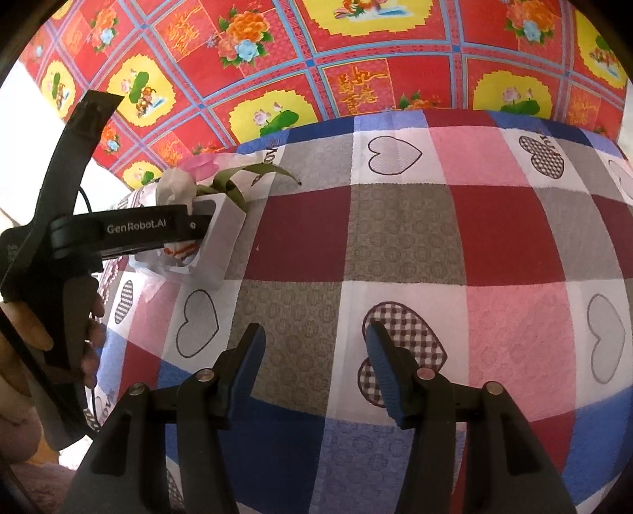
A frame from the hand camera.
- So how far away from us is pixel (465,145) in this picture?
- 16.3 cm
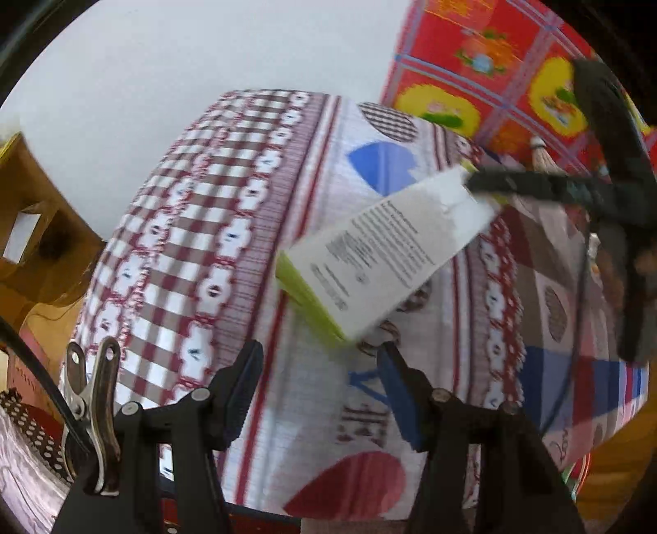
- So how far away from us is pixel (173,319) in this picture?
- 13.4 cm
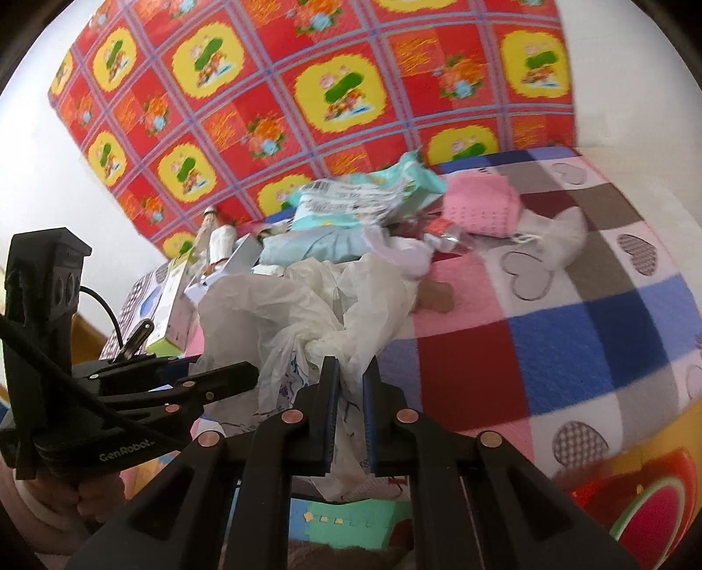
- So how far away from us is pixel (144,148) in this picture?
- 31.6 cm
